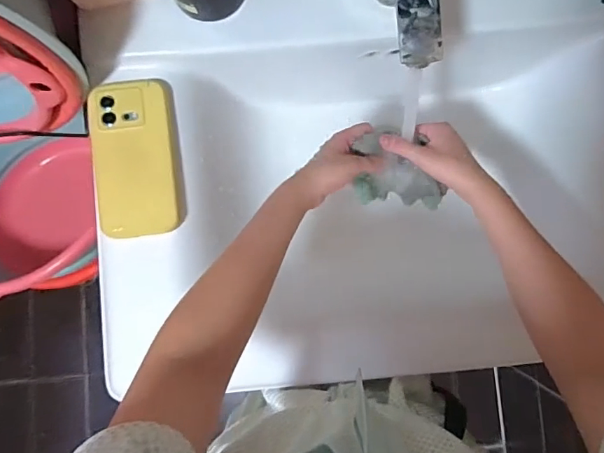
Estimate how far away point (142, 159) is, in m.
0.504
